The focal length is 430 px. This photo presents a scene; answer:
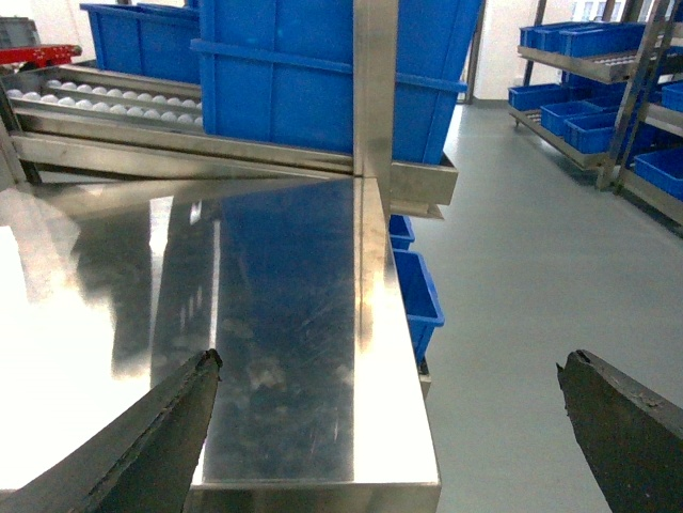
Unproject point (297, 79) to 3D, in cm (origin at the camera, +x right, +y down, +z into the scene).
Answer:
(-8.9, -32.3, 74.1)

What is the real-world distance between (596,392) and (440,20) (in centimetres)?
74.1

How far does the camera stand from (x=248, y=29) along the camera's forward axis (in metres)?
0.709

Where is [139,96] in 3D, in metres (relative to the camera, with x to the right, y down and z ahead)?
(-0.523, -0.421, 1.063)

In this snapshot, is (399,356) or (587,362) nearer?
(587,362)

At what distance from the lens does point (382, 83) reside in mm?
653

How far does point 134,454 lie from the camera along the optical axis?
0.072 metres

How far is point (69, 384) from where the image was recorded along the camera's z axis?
327mm

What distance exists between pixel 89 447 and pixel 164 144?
0.776 meters

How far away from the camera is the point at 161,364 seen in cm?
34.5

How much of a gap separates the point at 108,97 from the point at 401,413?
1062 millimetres

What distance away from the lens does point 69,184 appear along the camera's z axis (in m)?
0.723

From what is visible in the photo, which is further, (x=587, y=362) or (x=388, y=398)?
(x=388, y=398)

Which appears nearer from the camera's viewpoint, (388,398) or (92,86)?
(388,398)

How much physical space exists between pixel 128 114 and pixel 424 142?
643 millimetres

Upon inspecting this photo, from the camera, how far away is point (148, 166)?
2.436 ft

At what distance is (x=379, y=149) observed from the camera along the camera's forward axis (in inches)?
27.77
